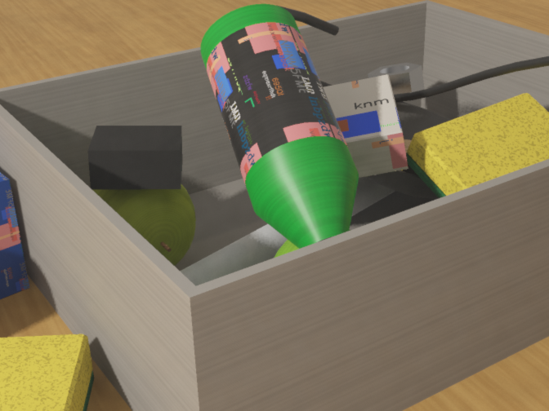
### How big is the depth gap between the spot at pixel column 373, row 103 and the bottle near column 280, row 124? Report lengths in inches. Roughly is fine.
4

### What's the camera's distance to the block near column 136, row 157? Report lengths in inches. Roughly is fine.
20

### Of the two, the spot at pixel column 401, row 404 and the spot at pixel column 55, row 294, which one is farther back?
spot at pixel column 55, row 294

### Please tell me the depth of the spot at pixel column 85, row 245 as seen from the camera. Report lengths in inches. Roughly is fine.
18

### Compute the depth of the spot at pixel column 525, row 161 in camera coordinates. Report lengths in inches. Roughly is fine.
22

